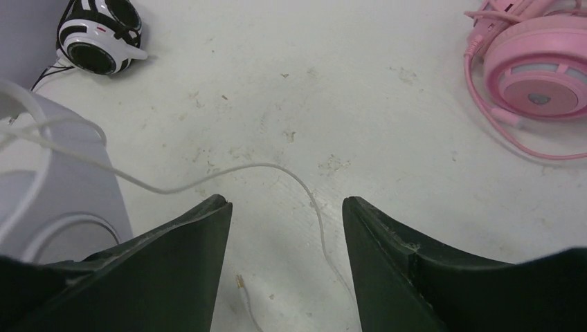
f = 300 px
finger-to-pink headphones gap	25.3 centimeters
